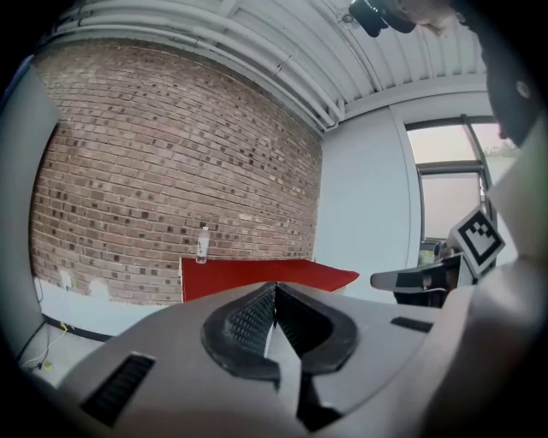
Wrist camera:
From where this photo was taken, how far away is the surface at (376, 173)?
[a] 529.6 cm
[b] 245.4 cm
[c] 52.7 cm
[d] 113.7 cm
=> [d] 113.7 cm
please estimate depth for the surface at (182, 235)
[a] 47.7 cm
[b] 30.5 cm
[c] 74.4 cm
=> [c] 74.4 cm
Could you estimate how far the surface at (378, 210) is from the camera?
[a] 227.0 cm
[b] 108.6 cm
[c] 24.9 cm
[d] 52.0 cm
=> [b] 108.6 cm
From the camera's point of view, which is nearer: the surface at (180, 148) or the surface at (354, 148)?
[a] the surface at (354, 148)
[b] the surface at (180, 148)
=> [b] the surface at (180, 148)
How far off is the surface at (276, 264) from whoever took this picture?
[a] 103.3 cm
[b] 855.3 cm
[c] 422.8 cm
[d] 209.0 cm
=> [a] 103.3 cm
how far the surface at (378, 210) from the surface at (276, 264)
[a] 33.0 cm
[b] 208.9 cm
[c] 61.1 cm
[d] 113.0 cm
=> [d] 113.0 cm
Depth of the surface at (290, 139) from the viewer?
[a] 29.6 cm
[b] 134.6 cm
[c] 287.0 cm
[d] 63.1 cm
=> [b] 134.6 cm
